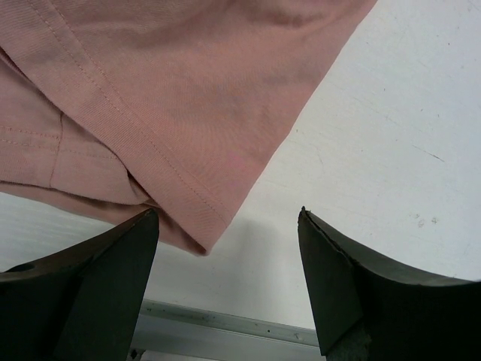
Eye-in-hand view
fingertips to the salmon t-shirt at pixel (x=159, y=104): 67 millimeters
